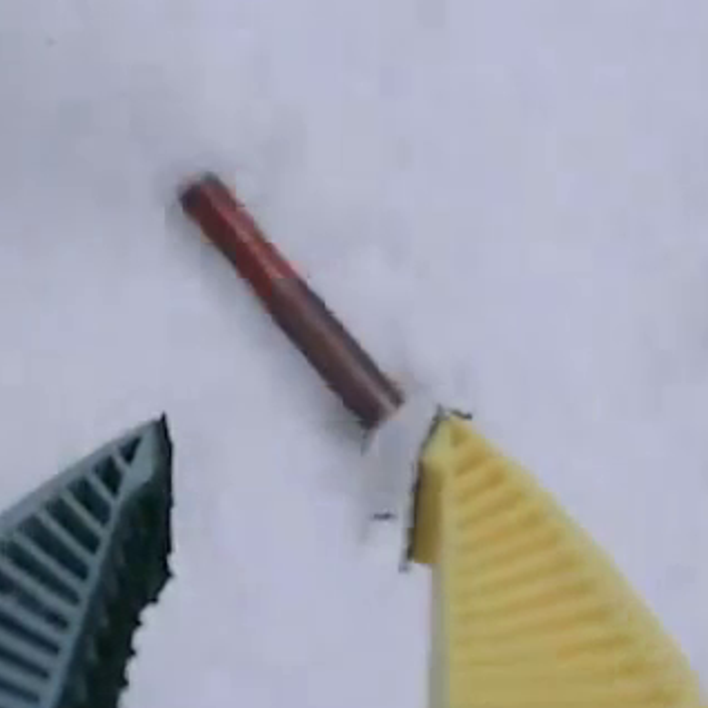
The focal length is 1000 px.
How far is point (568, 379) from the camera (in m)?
0.193
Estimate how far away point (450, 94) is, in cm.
19.3
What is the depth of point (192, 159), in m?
0.198
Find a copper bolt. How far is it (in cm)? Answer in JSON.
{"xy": [348, 368], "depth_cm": 19.5}
